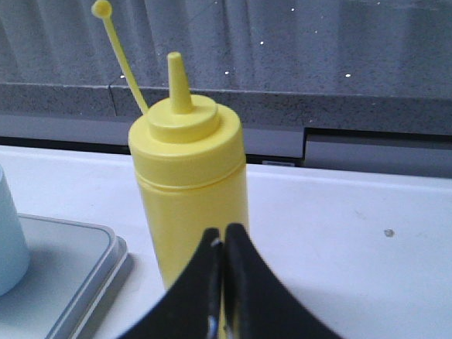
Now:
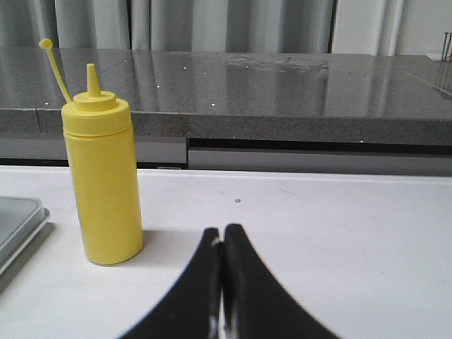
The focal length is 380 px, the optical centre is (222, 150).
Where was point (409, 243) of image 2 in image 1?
out of view
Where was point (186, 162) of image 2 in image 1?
[301, 157]
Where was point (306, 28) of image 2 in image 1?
out of view
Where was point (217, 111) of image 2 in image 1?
[357, 88]
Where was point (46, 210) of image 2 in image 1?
[121, 243]
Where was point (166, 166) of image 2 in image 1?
[273, 161]
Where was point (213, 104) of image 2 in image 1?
[347, 75]
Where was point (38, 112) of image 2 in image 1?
[112, 90]
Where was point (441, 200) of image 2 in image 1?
out of view
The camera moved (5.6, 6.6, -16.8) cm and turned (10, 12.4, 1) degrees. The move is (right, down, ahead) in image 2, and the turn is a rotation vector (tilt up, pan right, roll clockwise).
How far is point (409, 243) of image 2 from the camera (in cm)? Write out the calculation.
In image 1: out of view, so can't triangulate
Estimated depth ~ 43.7 cm
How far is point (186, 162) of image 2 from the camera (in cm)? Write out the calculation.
In image 1: (301, 157)
Lens distortion: small
Corrected for the turn = (301, 157) rotated by (-10, -12.4, -1) degrees = (219, 223)
Parallax in y = 223 - 162 = 61 px
Pixels from centre = 223 - 150 = 73 px
Depth = (focal length * move down - pixels from centre * move ahead) / parallax = (380 * 6.6 - 73 * (-16.8)) / 61 = (2508 - (-1226.4)) / 61 = 3734.4 / 61 = 61.2 cm
